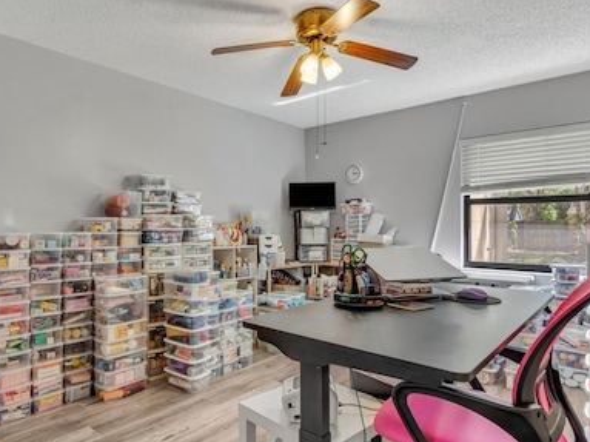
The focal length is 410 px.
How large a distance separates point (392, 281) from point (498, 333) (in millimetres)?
558

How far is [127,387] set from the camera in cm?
298

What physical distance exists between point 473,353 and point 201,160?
3555mm

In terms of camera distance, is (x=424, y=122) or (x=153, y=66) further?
(x=424, y=122)

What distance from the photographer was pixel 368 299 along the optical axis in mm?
1565

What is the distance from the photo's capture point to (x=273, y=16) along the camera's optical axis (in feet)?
8.43

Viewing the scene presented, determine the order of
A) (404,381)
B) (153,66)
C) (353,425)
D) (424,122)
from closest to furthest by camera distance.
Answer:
(404,381)
(353,425)
(153,66)
(424,122)

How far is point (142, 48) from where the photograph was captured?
2.98 m

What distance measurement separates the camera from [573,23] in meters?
2.90

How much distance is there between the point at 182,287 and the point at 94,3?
2.08 m

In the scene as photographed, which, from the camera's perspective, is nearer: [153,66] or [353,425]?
[353,425]

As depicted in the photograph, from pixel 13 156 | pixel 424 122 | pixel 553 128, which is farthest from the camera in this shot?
pixel 424 122

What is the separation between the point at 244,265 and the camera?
168 inches

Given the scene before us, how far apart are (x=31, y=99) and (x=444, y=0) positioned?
2868 mm

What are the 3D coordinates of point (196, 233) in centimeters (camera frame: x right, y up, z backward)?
(-92, -11, -369)

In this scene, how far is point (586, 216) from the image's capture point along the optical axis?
3.93 meters

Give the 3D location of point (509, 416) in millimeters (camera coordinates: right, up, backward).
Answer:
(509, -473, -1045)

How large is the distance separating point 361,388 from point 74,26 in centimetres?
284

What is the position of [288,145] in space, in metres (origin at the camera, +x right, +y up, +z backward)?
(-0.11, 0.97, -5.33)

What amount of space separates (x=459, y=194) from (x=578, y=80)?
1350 mm

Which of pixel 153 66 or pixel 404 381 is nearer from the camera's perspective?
pixel 404 381

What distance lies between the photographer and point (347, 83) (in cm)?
392

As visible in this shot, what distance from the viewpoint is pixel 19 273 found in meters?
2.59
